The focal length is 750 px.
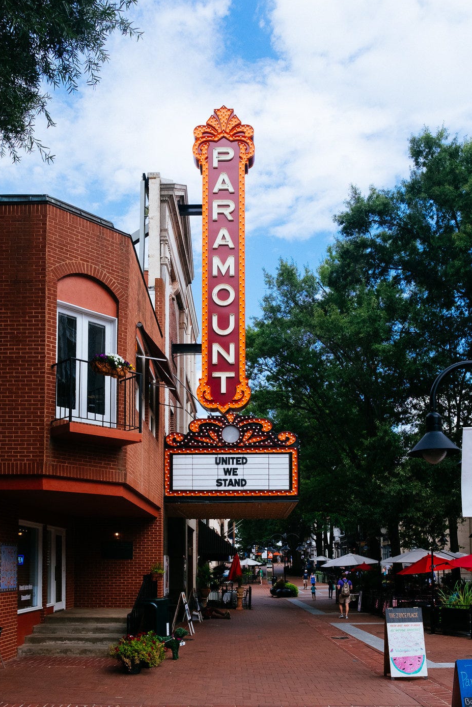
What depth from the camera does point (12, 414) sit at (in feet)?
40.2

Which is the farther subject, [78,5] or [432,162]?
[432,162]

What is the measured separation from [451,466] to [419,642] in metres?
14.5

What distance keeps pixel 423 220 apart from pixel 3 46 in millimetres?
22025

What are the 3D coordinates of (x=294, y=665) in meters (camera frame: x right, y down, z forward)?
(1.16, 6.23, 15.11)

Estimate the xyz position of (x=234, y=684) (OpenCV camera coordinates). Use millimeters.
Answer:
(-17, 5545, 12670)

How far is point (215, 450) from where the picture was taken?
19534mm

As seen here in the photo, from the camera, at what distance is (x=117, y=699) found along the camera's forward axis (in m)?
11.1

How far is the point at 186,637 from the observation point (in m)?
19.5

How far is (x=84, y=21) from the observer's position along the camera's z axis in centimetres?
1124

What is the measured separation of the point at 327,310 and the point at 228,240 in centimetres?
1441

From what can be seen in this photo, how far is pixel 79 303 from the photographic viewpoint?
13.5m

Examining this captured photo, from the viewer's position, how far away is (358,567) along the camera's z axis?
3516 centimetres

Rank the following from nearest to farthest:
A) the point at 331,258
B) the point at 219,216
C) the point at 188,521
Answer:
the point at 219,216 < the point at 188,521 < the point at 331,258

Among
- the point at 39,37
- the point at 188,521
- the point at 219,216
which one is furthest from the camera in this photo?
the point at 188,521

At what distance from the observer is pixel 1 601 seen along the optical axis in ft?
43.9

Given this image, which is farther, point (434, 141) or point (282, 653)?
point (434, 141)

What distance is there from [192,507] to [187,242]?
1185cm

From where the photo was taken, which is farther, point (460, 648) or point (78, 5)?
point (460, 648)

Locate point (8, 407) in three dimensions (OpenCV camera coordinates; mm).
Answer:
(-3721, 886, 12294)

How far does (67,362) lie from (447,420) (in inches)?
818

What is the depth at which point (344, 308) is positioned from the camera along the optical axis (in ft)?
110

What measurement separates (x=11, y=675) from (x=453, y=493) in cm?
1817
